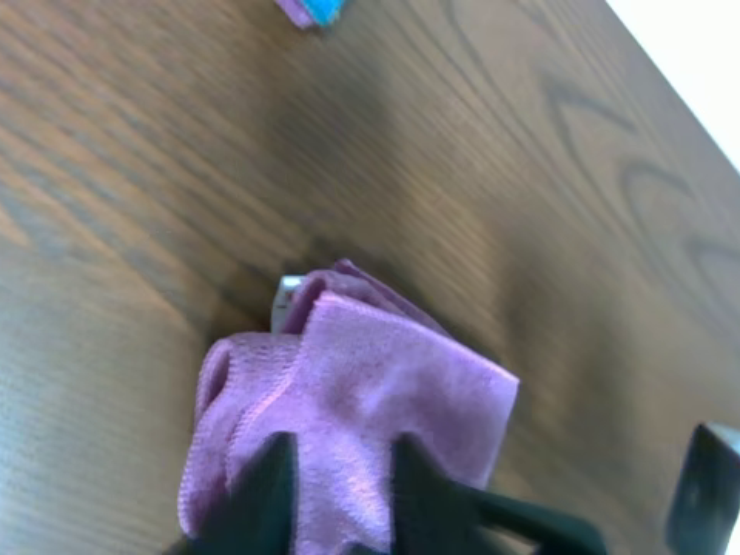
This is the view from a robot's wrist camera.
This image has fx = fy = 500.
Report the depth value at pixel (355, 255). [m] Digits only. 0.263
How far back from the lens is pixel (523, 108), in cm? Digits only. 33.1
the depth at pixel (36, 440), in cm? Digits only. 18.7
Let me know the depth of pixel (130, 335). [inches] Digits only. 8.1
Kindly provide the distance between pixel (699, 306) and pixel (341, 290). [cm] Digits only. 35.9
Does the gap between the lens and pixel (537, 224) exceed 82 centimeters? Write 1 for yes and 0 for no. 0
